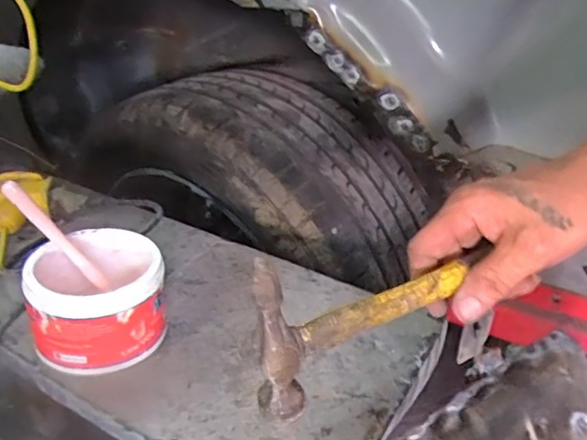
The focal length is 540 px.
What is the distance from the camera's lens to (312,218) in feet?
2.222

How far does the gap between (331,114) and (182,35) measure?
474mm

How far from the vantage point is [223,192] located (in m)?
0.744

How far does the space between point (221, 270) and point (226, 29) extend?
26.02 inches

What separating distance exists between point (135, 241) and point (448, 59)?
346mm

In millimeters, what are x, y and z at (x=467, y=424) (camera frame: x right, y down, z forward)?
(131, 154, 409)

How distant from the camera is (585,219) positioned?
0.316m

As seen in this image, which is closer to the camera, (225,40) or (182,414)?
(182,414)

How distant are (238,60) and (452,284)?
0.857 metres

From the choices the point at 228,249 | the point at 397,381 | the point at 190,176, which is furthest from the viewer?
the point at 190,176

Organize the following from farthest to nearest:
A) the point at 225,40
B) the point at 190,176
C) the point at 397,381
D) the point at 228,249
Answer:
the point at 225,40 → the point at 190,176 → the point at 228,249 → the point at 397,381

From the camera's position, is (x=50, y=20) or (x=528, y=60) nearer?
(x=528, y=60)

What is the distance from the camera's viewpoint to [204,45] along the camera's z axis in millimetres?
1118

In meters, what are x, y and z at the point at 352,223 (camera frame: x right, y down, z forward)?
(0.076, 0.005, 0.699)

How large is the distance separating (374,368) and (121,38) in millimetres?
885

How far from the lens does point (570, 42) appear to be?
519 millimetres

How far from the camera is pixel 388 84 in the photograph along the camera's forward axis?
52.9cm

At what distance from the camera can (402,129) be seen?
549 millimetres

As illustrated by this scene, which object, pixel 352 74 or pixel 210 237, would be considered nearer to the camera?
pixel 352 74

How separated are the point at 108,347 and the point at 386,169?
495mm

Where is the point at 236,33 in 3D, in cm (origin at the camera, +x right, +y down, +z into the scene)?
(-11.2, -36.3, 105.6)

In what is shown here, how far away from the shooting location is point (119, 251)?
487 millimetres

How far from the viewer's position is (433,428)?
39.4cm
